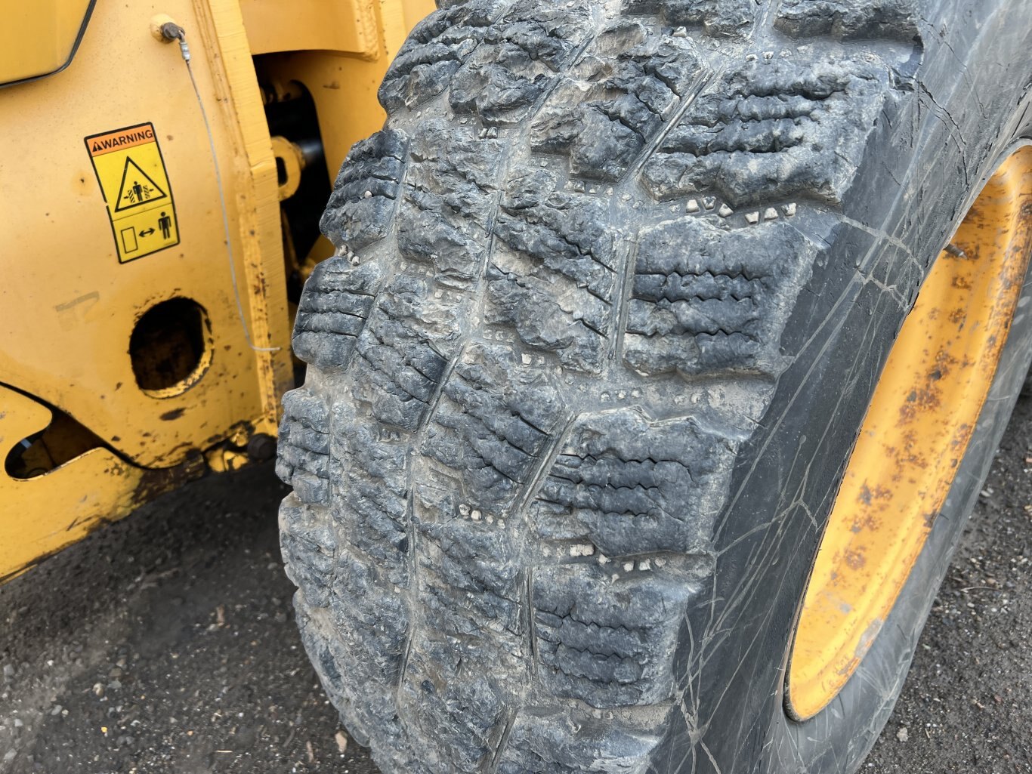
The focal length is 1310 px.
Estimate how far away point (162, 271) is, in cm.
122.9
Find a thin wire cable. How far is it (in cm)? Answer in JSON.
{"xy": [222, 202], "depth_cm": 124.0}
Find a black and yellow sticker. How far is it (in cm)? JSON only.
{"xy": [135, 190], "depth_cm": 117.5}
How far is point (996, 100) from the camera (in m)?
1.037
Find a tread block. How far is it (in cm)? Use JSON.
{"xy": [772, 131], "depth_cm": 94.8}
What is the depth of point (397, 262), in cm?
108.8
